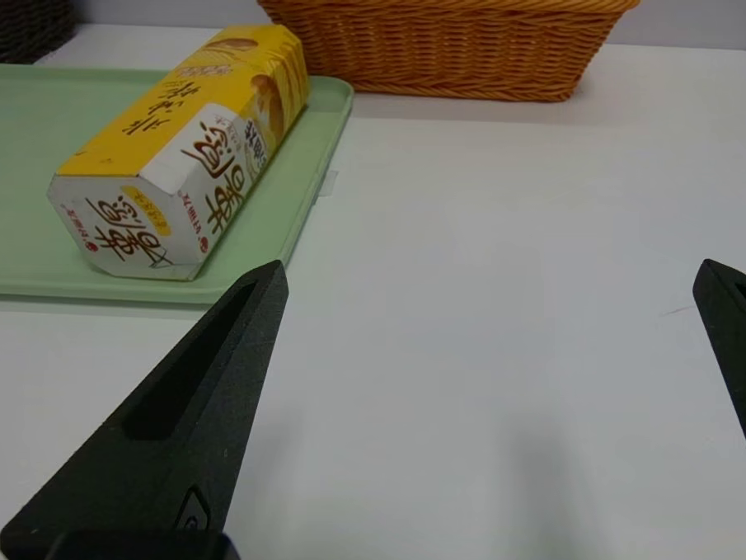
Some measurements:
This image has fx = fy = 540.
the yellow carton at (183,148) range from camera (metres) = 0.25
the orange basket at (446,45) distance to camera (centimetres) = 41
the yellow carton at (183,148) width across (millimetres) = 75
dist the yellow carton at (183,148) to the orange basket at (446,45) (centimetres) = 23
